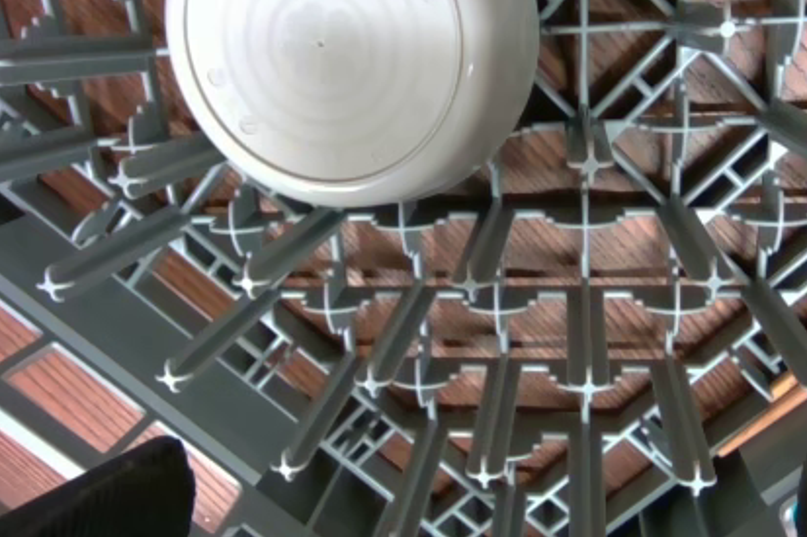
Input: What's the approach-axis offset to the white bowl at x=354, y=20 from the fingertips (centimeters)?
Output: 11.3 centimeters
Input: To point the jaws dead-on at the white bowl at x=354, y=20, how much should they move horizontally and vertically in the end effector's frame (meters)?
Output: left by 0.039 meters, up by 0.052 meters
